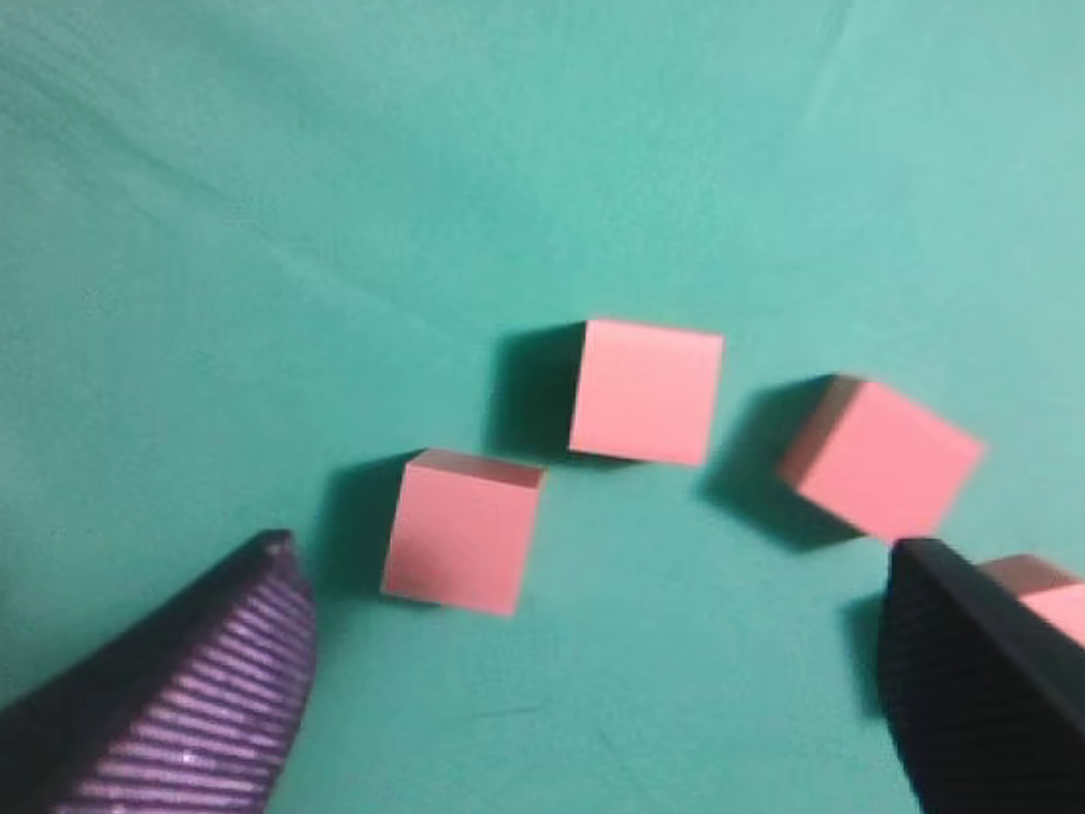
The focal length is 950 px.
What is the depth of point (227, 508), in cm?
25.3
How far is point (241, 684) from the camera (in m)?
0.082
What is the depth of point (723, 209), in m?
0.255
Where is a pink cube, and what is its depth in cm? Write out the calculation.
Location: (461, 541)
Edge pixels: (394, 517), (530, 544)
Size in pixels = √((530 − 394)² + (544 − 517)²) = 139 px
Actual size ≈ 3.3 cm
Depth = focal length × actual size ÷ size in pixels = 950 × 3.3 ÷ 139 = 22.6 cm
